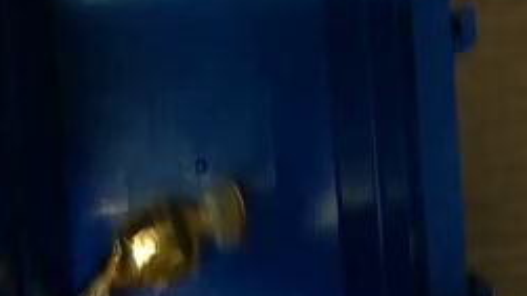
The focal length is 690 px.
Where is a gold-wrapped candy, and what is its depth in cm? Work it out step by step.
Position in the image: (162, 234)
Edge pixels: (88, 285), (243, 197)
Size in the image = sqrt((243 - 88)^2 + (285 - 197)^2) = 178 px
True size: about 5.2 cm
Depth = focal length * true size / size in the image = 690 * 5.2 / 178 = 20.2 cm
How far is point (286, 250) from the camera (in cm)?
20.4
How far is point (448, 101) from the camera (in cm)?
12.4
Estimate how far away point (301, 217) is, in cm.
20.4
